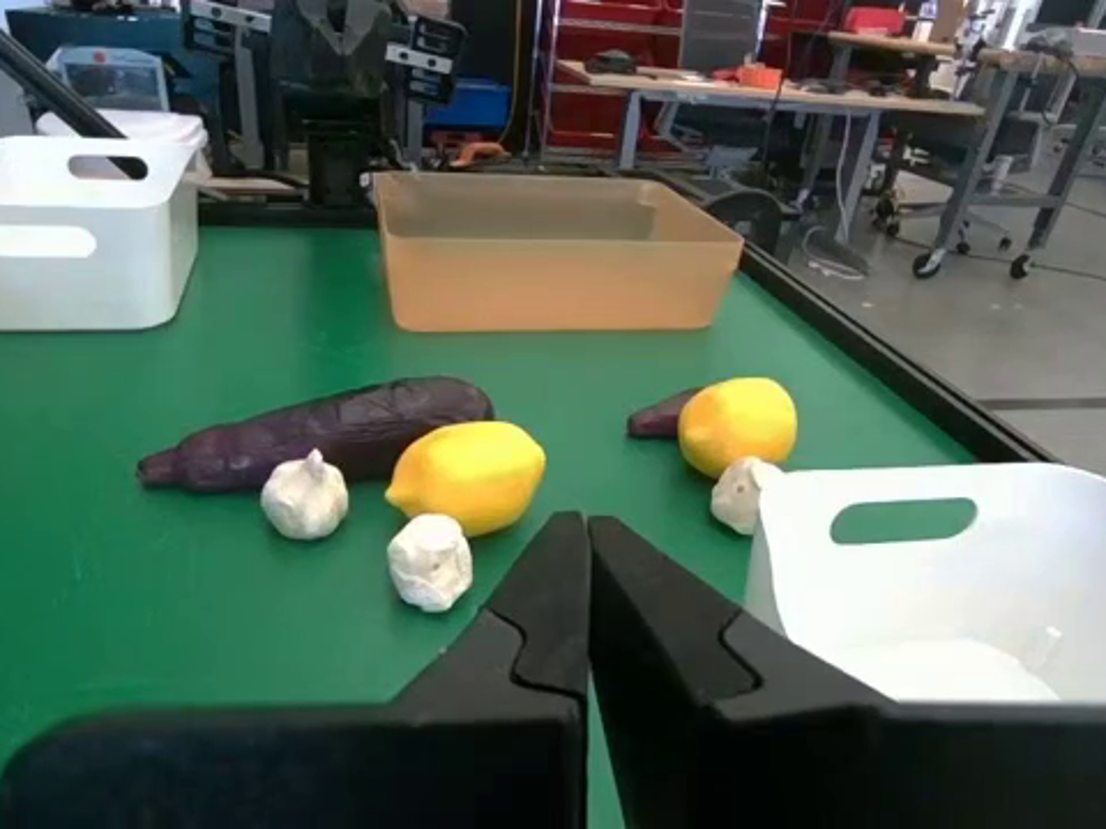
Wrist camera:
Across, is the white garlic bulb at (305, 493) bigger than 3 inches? no
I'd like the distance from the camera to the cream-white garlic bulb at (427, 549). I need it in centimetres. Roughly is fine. 28
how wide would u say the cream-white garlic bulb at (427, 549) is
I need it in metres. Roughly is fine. 0.03
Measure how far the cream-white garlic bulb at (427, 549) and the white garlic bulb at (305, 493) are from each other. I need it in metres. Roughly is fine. 0.06
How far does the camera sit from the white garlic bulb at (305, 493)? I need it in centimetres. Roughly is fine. 31
